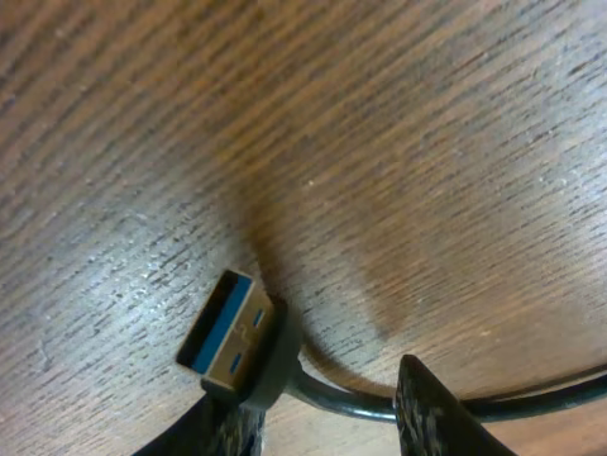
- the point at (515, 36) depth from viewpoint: 5.2 cm
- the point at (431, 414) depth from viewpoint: 6.5 cm
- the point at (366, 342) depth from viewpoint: 9.6 cm
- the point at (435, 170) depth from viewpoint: 6.6 cm
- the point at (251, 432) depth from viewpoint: 7.5 cm
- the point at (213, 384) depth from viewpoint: 6.3 cm
